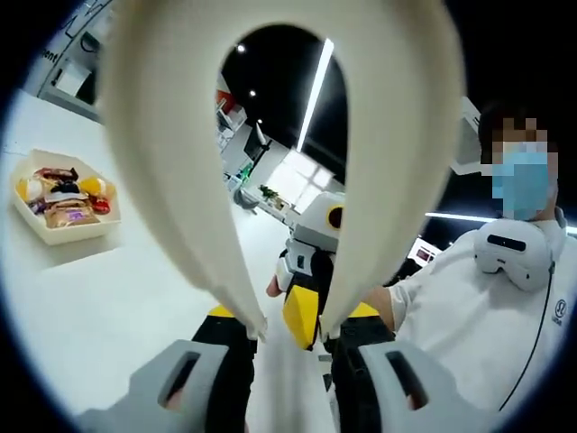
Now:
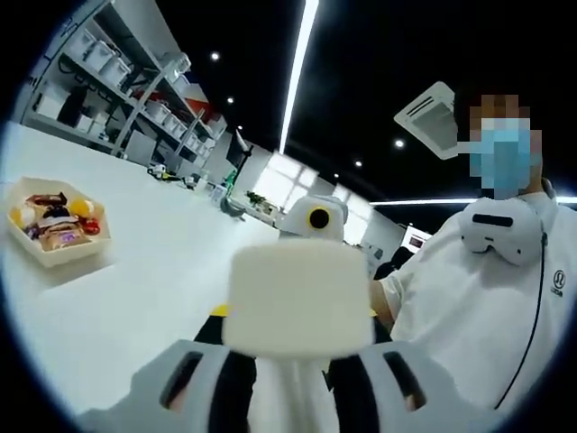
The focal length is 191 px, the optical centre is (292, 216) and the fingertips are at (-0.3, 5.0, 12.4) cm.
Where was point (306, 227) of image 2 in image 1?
[325, 225]
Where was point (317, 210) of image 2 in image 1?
[338, 208]
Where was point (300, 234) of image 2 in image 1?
[319, 231]
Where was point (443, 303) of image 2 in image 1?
[448, 319]
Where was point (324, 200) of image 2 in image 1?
[345, 199]
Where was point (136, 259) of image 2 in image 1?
[147, 245]
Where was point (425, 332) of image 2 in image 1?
[428, 346]
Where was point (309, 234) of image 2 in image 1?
[327, 233]
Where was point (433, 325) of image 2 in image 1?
[436, 340]
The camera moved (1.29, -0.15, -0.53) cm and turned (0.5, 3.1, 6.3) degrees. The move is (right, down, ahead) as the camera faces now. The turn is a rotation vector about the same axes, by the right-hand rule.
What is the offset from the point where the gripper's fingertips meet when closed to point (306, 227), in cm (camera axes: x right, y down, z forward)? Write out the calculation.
Same point in image 1: (325, 225)
Lens distortion: small
Without the rotation = (325, 225) rotated by (-0.5, -3.1, -6.3) degrees = (315, 224)
Shift in x = 315 − 306 = 9 px, too small to triangulate
Depth by eye ≈ 22.3 cm
Right of the camera = (x − centre x) × depth / focal length = (306 − 292) × 22.3 / 191 = 1.6 cm
Down from the camera = (y − centre y) × depth / focal length = (227 − 216) × 22.3 / 191 = 1.3 cm
From the fingertips = (right, down, depth) − fingertips = (1.6, 1.3, 22.3) − (-0.3, 5.0, 12.4) = (1.9, -3.7, 9.9) cm
Would closing now pinch that exact spot? no
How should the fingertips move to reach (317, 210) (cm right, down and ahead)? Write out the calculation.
Same point in image 1: (338, 208)
Lens distortion: small
Without the rotation = (338, 208) rotated by (-0.5, -3.1, -6.3) degrees = (326, 205)
Shift in x = 326 − 317 = 9 px, too small to triangulate
Depth by eye ≈ 21.9 cm
Right of the camera = (x − centre x) × depth / focal length = (317 − 292) × 21.9 / 191 = 2.9 cm
Down from the camera = (y − centre y) × depth / focal length = (210 − 216) × 21.9 / 191 = -0.7 cm
From the fingertips = (right, down, depth) − fingertips = (2.9, -0.7, 21.9) − (-0.3, 5.0, 12.4) = (3.2, -5.7, 9.5) cm
Would closing now pinch that exact spot? no
